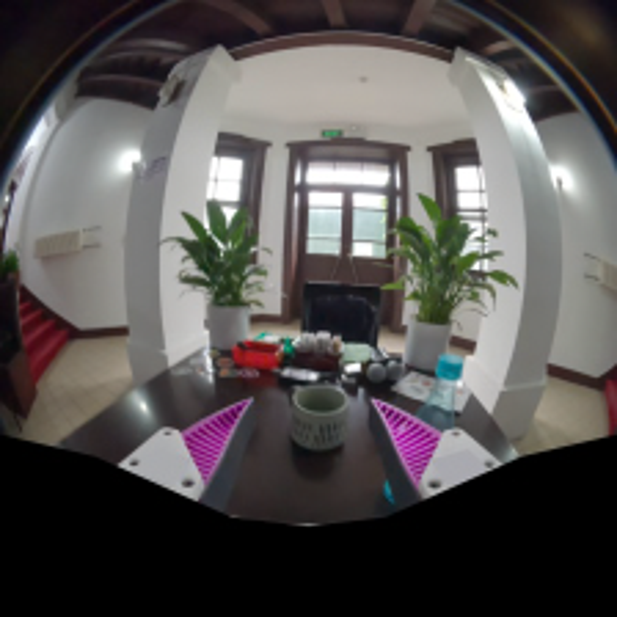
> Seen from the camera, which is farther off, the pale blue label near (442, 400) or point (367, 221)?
point (367, 221)
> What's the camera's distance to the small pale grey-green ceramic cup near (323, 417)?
approximately 0.36 meters
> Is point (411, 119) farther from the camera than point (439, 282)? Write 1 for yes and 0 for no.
1
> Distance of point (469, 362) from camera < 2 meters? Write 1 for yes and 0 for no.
1
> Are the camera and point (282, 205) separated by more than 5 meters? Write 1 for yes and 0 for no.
0
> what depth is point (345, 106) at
approximately 2.41 meters
